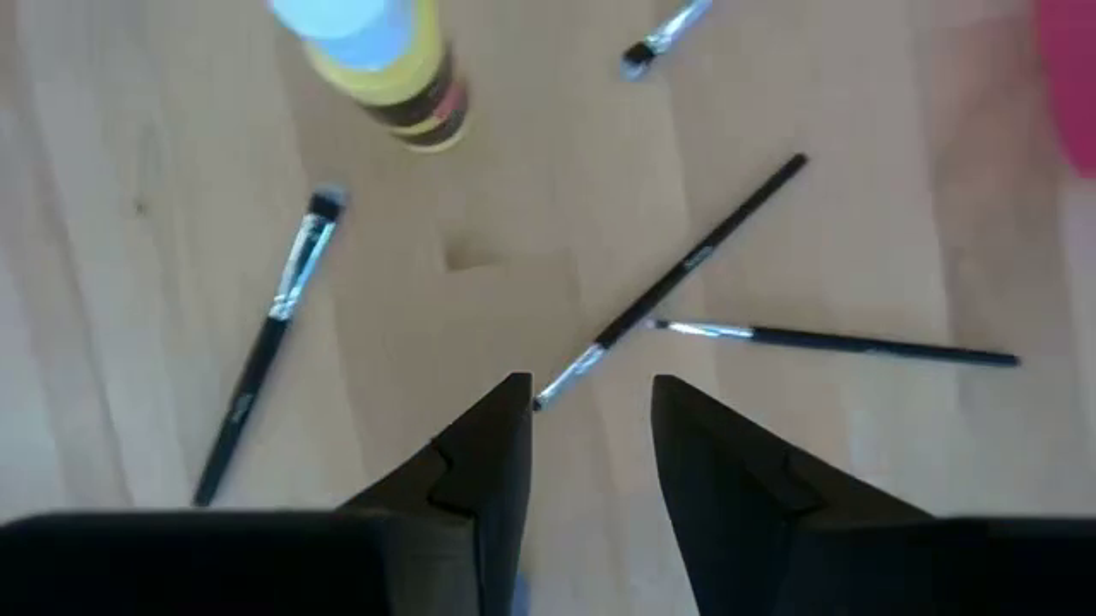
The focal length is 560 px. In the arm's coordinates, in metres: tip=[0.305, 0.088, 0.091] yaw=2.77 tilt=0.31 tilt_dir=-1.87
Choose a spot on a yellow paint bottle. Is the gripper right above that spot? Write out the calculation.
Yellow paint bottle: at (379, 52)
Going straight down, the gripper lands at: (580, 339)
Gap right in the image ≈ -0.047 m
Gap up in the image ≈ 0.073 m
Image right, in the arm's axes = (cos(yaw), sin(yaw)) = (cos(2.77), sin(2.77)) = (-0.932, 0.363)
Image up, in the arm's axes = (-sin(yaw), cos(yaw)) = (-0.363, -0.932)
Move = gap right × image right + gap up × image up = -0.047 × (-0.932, 0.363) + 0.073 × (-0.363, -0.932) = (0.017, -0.085) m
New position = tip + move = (0.305, 0.088) + (0.017, -0.085) = (0.322, 0.003) m
Length of the move = √(0.017² + (-0.085)²) = 0.087 m
Lined up (within 0.02 m)? 0.087 ≥ 0.02, so no
